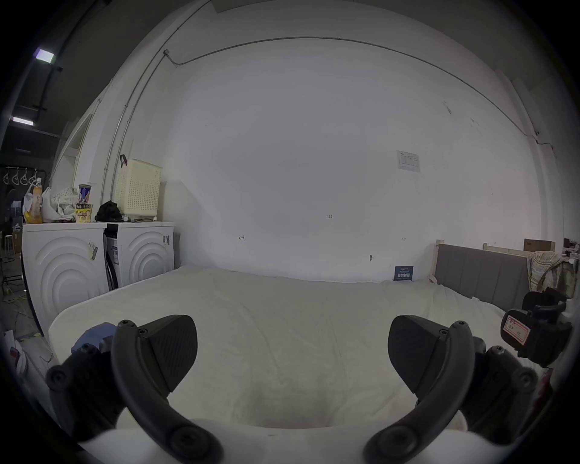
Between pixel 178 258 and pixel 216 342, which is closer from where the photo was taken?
pixel 216 342

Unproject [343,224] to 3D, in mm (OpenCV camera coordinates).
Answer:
(378, -58, 1201)

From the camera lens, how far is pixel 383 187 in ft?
3.810

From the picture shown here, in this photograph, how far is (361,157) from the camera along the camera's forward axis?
1.171m

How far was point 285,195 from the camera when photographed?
1.240 meters

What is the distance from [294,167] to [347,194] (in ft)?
1.445

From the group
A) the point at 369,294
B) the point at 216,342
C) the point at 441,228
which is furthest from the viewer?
the point at 441,228

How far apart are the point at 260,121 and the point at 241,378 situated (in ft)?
5.232

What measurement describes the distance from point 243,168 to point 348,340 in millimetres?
1305

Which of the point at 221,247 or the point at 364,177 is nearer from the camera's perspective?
the point at 364,177

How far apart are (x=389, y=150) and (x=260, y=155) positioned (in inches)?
41.06

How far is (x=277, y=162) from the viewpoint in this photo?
123.8cm

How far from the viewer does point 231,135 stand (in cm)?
127.3

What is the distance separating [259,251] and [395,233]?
3.446ft

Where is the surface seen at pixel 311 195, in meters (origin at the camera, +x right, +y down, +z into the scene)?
(0.155, -0.270, 1.219)

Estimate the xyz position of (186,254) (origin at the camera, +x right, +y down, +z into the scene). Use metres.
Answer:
(-0.927, 0.196, 1.351)

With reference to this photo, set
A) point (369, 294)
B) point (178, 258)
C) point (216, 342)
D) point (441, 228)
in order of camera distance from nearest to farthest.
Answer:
point (216, 342) < point (369, 294) < point (441, 228) < point (178, 258)

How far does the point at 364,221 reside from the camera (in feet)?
3.887

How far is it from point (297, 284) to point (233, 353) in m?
0.691

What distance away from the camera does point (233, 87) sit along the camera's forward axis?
1258 millimetres

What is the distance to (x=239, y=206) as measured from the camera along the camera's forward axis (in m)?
1.280

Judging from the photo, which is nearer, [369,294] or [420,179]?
[369,294]

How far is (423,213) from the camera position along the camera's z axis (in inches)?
44.36
